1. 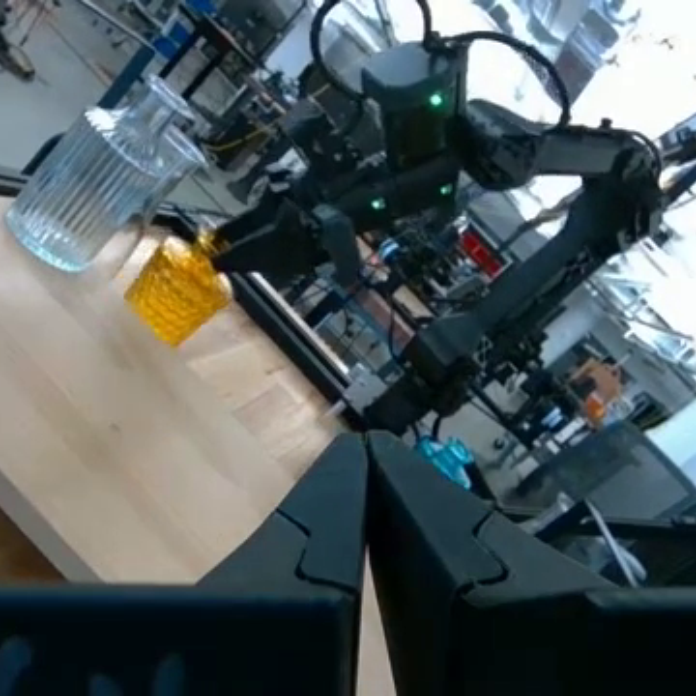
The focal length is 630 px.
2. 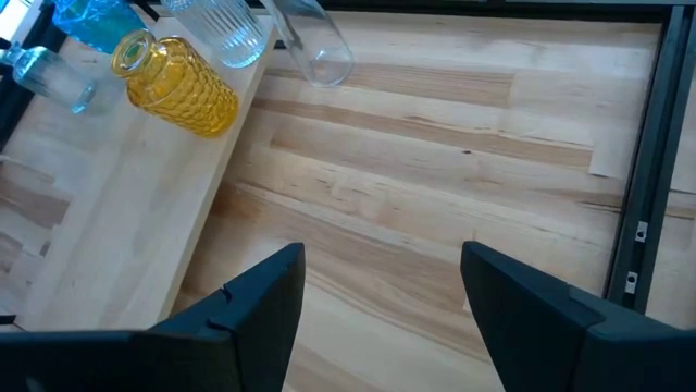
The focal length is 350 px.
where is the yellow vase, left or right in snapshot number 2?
left

